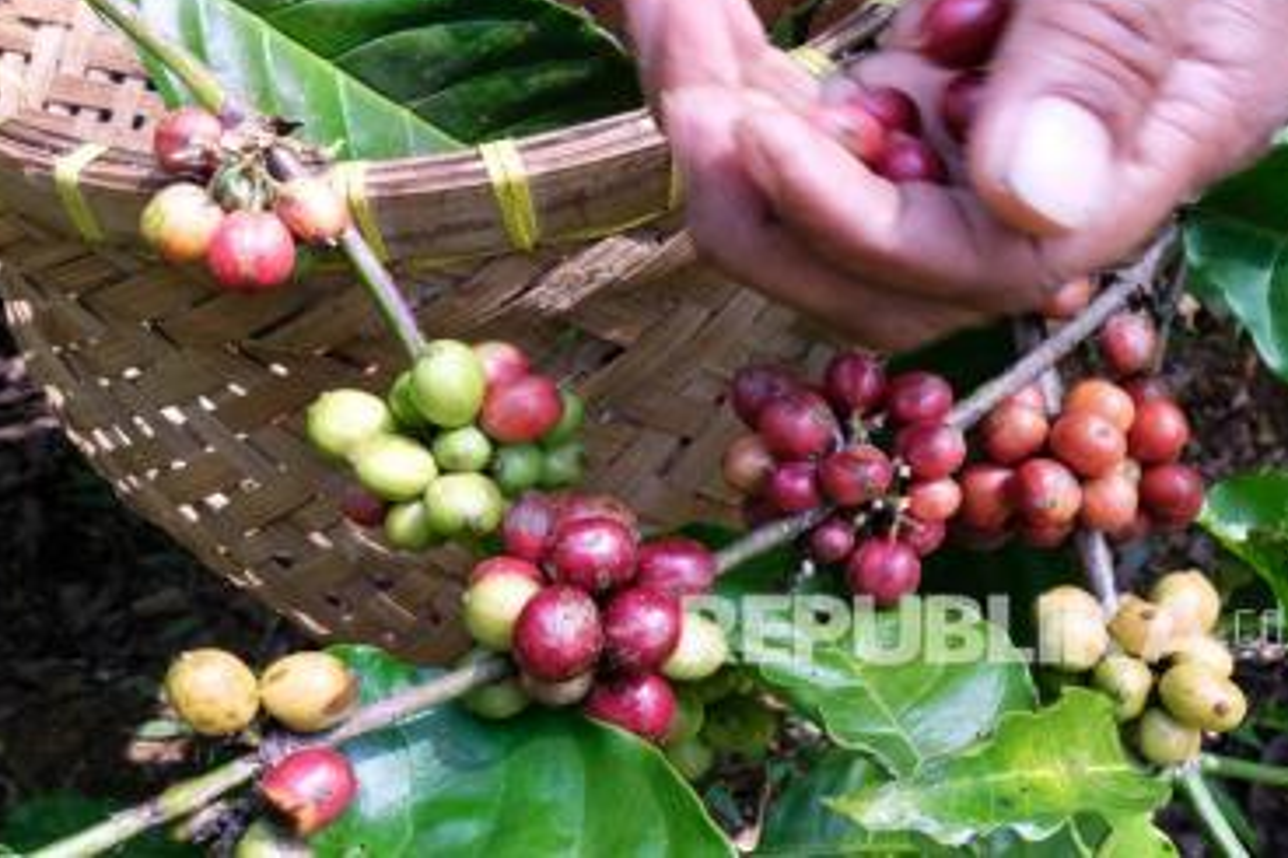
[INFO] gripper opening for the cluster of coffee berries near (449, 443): 1.6 in
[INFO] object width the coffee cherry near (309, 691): 0.6 in
